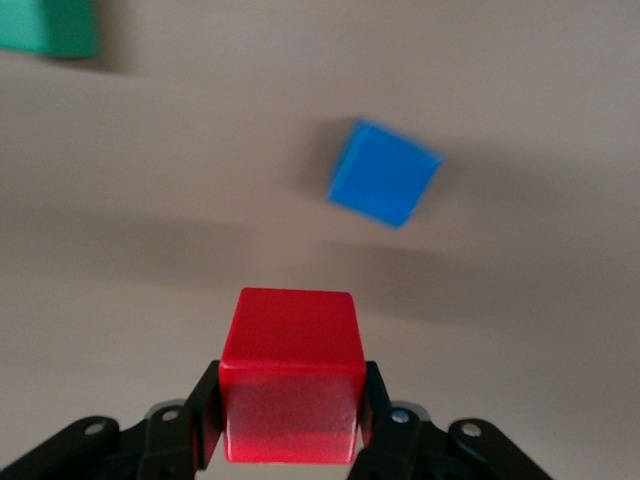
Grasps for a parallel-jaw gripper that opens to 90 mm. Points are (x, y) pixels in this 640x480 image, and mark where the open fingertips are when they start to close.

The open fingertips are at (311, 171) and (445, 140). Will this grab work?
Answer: Yes

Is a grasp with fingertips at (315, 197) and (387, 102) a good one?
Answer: Yes

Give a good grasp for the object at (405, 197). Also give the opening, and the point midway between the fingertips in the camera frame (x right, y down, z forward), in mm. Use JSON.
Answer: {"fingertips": [[329, 143], [426, 192]], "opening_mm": 73, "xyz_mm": [37, -48, 257]}

